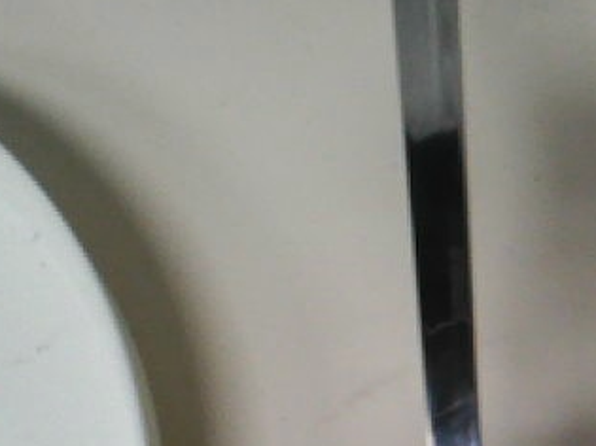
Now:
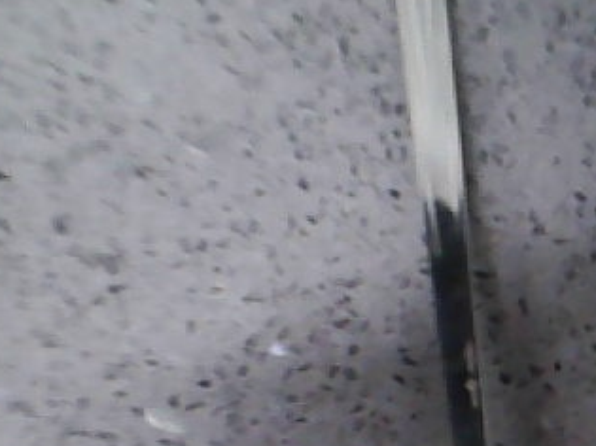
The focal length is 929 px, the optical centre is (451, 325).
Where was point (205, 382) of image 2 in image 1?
out of view
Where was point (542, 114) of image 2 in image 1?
out of view
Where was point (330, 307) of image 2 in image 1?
out of view
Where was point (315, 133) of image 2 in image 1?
out of view
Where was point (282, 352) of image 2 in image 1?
out of view
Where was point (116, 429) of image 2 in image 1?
out of view
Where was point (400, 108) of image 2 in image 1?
out of view
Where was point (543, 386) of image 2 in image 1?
out of view
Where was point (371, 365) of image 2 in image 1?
out of view
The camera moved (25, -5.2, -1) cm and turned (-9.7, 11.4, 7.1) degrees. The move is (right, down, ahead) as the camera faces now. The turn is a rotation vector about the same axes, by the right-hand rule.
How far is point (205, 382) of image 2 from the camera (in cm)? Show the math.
Same point in image 1: out of view, so can't triangulate
Depth ≈ 16.7 cm
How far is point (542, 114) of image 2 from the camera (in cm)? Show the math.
Same point in image 1: out of view, so can't triangulate
Depth ≈ 16.5 cm
